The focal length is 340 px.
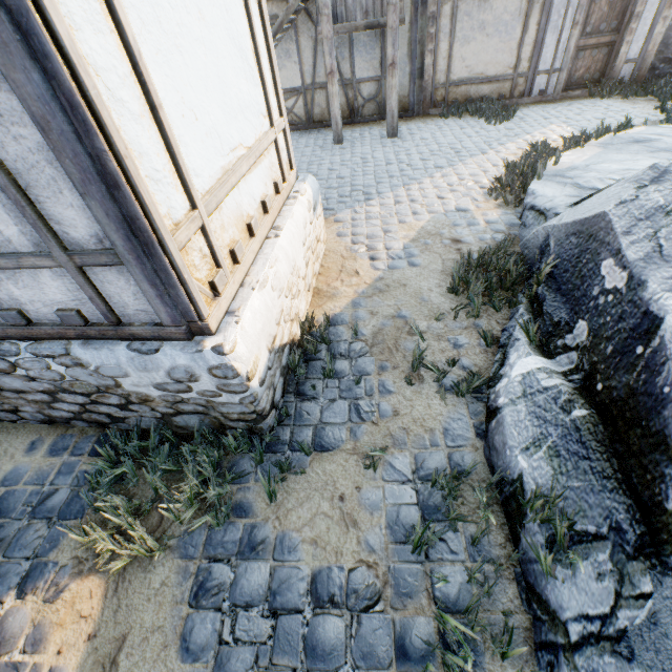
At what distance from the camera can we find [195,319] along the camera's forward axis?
88.8 inches

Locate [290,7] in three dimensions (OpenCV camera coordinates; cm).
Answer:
(-95, -679, 695)

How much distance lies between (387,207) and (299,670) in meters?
5.73

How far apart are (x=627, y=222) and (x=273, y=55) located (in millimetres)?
3692

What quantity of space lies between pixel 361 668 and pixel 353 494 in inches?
35.7

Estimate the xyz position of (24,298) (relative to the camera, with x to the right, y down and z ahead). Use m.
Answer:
(-2.14, -0.26, 2.31)

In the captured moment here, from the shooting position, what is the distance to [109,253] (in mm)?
1906

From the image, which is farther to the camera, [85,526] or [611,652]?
[85,526]

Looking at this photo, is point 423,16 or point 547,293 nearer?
point 547,293

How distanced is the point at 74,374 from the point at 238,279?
141 centimetres

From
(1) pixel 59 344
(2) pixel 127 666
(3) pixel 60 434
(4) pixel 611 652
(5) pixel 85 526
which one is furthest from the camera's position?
(3) pixel 60 434

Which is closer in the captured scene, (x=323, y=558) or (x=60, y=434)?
(x=323, y=558)

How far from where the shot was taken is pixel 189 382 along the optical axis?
95.3 inches

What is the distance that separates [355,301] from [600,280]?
7.60 feet

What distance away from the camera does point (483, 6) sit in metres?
8.19

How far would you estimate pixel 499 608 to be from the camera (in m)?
1.92

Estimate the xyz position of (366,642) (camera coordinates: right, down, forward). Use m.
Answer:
(0.17, 1.71, 1.88)

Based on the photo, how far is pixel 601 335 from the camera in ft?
8.48

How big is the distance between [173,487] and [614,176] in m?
6.22

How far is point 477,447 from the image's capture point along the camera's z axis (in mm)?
2596

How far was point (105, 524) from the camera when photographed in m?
2.50

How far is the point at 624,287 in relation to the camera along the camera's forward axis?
243 cm

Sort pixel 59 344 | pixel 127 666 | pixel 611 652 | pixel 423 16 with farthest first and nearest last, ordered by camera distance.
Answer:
pixel 423 16, pixel 59 344, pixel 127 666, pixel 611 652
